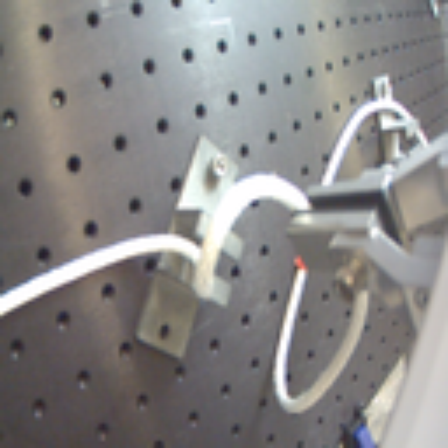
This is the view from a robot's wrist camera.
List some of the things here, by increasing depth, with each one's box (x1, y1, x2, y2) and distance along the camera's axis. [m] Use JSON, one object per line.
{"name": "metal bracket", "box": [136, 136, 242, 357], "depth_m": 0.188}
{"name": "metal bracket", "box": [371, 74, 420, 164], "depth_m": 0.304}

